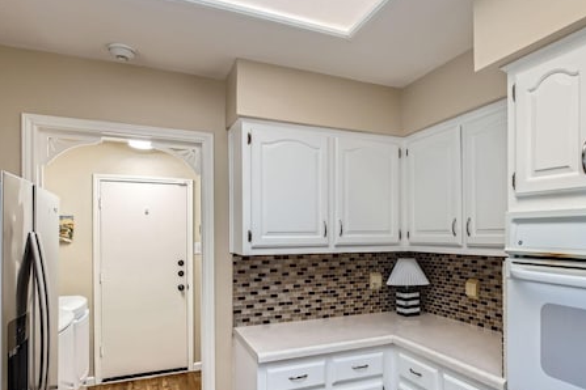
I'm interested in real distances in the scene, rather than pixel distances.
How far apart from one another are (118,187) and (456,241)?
3353mm

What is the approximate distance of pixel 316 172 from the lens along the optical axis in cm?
238

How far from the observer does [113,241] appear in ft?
13.4

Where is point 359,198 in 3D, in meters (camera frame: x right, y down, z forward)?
(0.43, 0.02, 2.47)

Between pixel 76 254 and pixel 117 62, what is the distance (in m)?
2.33

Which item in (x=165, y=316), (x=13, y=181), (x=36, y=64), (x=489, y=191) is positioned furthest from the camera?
(x=165, y=316)

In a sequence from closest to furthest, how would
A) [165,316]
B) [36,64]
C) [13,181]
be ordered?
[13,181]
[36,64]
[165,316]

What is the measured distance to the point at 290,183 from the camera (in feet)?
7.62

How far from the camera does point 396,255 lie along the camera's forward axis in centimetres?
287

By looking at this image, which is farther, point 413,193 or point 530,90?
point 413,193

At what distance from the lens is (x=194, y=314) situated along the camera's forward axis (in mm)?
4226

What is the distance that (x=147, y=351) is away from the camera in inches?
161

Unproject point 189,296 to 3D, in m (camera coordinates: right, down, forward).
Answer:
(-1.09, 1.09, 4.23)

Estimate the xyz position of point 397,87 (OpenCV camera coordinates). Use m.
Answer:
(0.71, -0.71, 2.63)

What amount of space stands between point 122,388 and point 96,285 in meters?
1.02

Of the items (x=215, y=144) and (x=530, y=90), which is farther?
(x=215, y=144)

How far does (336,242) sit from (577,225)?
1.39 metres

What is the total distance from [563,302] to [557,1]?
99cm

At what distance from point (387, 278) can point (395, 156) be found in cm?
90

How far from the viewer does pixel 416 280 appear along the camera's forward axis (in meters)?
2.51

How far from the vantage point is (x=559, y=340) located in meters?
1.20

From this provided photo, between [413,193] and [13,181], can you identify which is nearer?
[13,181]

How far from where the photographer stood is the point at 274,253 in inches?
89.0
